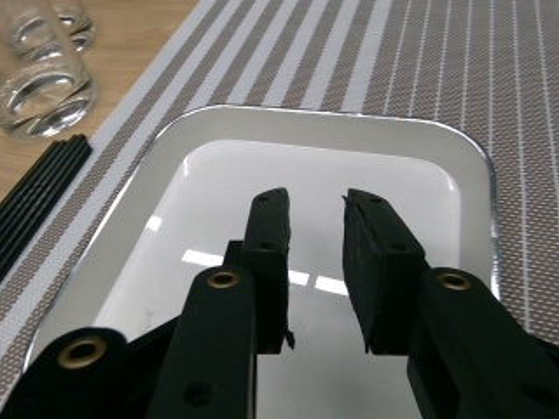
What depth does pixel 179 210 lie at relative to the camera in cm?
18.0

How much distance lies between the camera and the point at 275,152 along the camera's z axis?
19.1 centimetres

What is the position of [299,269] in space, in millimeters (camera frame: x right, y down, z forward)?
(8, 24, 153)

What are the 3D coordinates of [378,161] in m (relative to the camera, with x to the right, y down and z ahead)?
(0.046, -0.022, 0.177)

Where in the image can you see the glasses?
(37, 95)

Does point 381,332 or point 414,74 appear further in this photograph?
point 414,74

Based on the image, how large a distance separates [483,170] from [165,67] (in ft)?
0.682

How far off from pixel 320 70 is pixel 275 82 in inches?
1.11

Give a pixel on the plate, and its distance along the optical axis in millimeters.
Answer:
[336, 121], 176 millimeters

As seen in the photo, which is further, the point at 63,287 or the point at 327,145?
the point at 327,145

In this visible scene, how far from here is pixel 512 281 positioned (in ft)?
0.450

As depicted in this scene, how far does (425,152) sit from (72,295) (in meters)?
0.158

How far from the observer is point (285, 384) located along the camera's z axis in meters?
0.130

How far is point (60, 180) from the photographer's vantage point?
20.4 centimetres

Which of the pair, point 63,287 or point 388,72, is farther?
point 388,72

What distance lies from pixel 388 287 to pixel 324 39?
0.215m

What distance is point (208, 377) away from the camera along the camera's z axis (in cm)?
4.7

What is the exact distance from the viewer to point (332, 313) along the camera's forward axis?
14.1 centimetres

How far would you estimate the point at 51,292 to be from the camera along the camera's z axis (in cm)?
16.7
